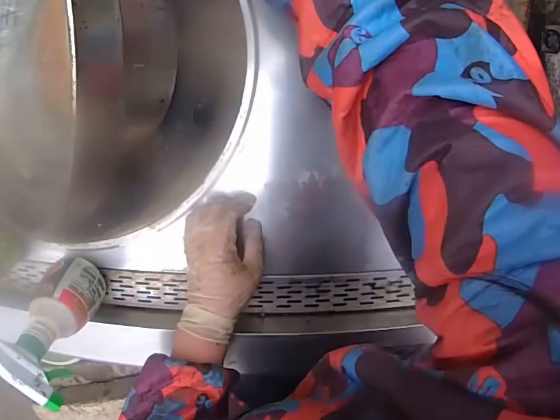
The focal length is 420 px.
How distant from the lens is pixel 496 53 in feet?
0.498

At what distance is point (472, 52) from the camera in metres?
0.159

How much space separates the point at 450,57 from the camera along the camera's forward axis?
16.8 cm

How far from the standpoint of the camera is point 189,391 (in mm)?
394

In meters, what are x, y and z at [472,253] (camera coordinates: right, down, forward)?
(0.073, 0.019, 0.147)

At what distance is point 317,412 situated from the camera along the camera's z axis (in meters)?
0.240

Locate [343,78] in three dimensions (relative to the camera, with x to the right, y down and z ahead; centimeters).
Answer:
(3.2, -6.1, 19.3)

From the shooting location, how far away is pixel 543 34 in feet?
1.179

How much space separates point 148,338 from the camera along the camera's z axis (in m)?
0.496

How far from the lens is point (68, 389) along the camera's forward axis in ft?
4.537

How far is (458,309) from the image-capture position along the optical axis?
15.3 cm
